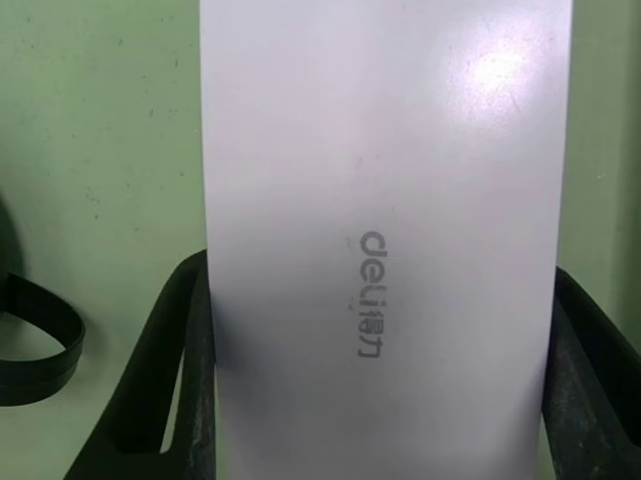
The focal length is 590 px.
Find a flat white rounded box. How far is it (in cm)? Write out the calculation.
Position in the image: (385, 186)
Edge pixels: (209, 268), (554, 268)
Size in pixels = 554 - 209 = 345 px
True size ≈ 5.8 cm
Depth = focal length * true size / size in pixels = 590 * 5.8 / 345 = 9.9 cm
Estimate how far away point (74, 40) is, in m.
0.13
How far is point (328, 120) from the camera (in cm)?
9.4
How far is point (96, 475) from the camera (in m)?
0.07
